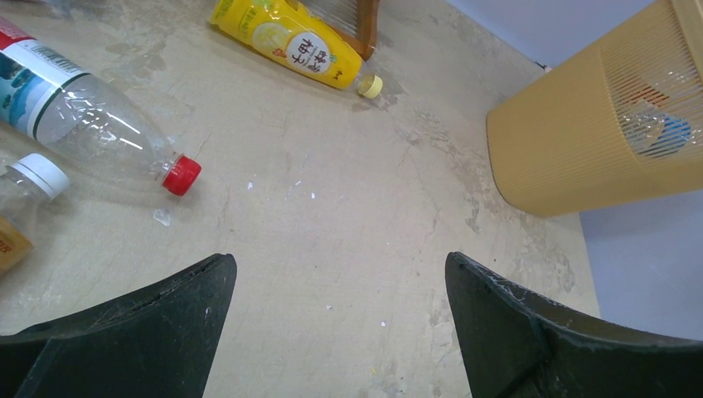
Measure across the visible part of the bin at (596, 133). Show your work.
Physical size ≈ 23.1 cm
Edges: (590, 45), (617, 203)
Size in the image = sqrt((617 - 590)^2 + (203 - 45)^2) = 160 px
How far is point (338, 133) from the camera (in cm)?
44.7
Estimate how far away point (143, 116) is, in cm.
27.8
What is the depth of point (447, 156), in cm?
55.6
